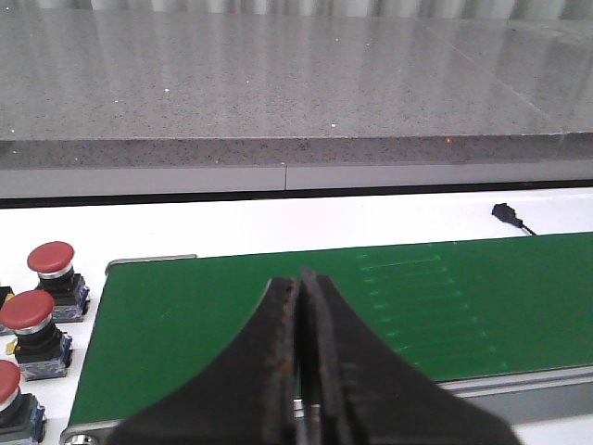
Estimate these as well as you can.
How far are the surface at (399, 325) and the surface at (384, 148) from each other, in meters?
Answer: Roughly 0.284 meters.
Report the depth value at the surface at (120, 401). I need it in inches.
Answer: Close to 11.8 inches.
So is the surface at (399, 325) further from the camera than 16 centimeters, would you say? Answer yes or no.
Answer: Yes
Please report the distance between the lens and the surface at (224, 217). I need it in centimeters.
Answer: It's 58.3 centimeters away.
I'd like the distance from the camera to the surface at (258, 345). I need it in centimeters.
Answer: 8.2 centimeters.
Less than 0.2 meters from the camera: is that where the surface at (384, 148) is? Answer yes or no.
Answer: No
